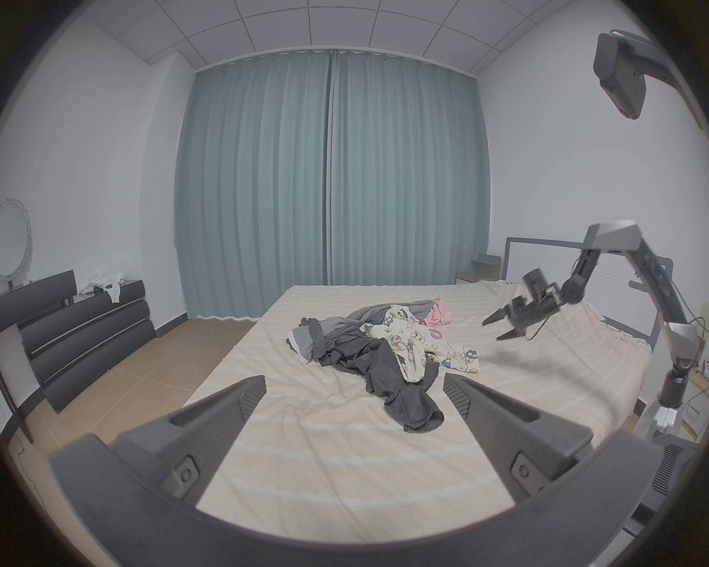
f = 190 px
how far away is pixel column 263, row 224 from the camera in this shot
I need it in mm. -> I'd estimate 1566 millimeters.
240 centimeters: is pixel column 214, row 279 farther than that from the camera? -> Nope.
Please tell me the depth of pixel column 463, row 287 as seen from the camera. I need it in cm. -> Depth: 142.3 centimeters.
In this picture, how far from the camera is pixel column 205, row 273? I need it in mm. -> The depth is 1606 millimeters.
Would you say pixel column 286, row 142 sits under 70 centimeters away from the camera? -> Nope.
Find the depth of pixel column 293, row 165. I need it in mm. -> Roughly 1469 millimeters from the viewpoint.
